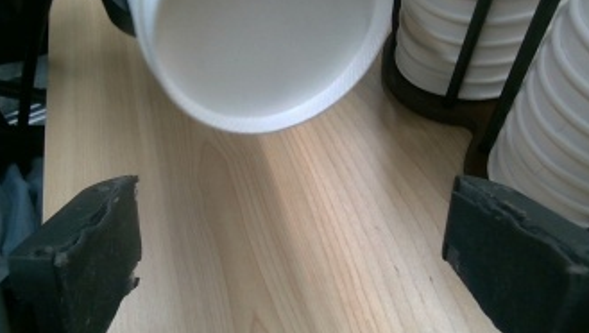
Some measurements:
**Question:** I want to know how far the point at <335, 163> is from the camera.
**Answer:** 0.252 m

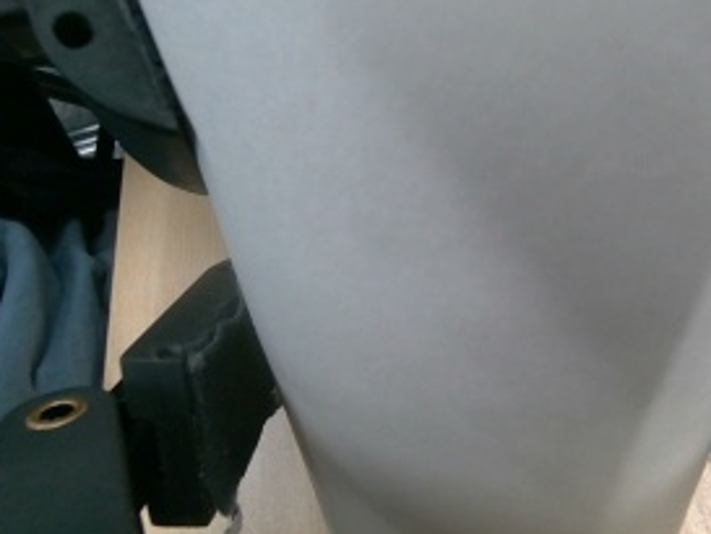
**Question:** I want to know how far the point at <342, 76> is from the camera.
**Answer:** 0.041 m

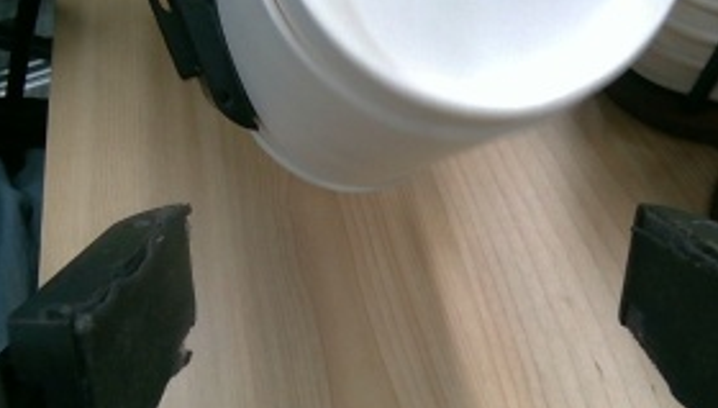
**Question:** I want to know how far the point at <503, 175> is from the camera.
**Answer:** 0.229 m

